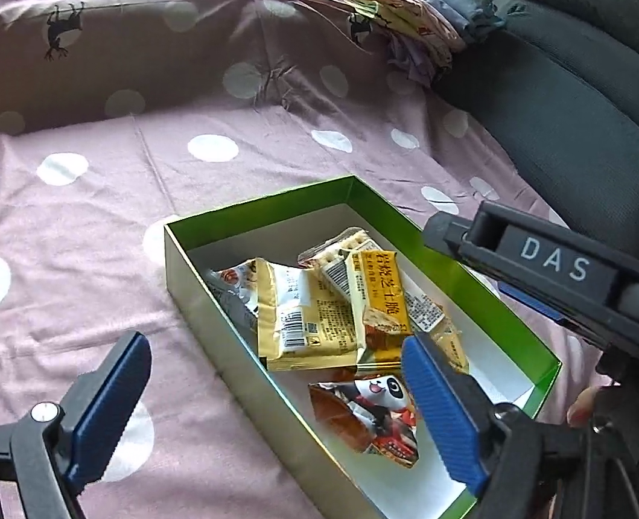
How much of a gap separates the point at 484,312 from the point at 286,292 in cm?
17.2

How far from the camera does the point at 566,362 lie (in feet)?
1.216

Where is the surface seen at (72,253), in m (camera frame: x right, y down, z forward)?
(-0.224, -0.003, 0.283)

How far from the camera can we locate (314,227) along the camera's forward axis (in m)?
0.371

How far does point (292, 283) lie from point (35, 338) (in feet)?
0.678

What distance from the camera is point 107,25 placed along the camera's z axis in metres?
0.421

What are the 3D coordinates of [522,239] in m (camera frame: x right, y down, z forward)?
(0.060, -0.005, 0.097)

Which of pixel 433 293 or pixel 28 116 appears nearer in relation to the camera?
pixel 433 293

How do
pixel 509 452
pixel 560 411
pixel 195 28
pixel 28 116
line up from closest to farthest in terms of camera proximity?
pixel 509 452 → pixel 560 411 → pixel 28 116 → pixel 195 28

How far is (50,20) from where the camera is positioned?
0.361 m

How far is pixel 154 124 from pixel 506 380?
0.535 m

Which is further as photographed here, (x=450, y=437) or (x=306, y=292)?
(x=306, y=292)

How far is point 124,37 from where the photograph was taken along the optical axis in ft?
1.466

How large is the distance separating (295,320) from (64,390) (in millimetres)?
173

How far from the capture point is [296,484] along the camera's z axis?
0.207 m

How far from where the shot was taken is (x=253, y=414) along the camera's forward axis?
0.224 metres

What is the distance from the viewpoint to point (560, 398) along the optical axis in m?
0.333

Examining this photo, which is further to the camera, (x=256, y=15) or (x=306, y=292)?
(x=256, y=15)

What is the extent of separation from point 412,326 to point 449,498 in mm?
139

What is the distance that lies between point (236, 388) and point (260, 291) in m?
0.070

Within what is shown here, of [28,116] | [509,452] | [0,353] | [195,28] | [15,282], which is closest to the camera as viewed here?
[509,452]

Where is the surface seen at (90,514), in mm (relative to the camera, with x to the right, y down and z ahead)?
(-130, 158, 151)

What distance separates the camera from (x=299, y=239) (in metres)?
0.367
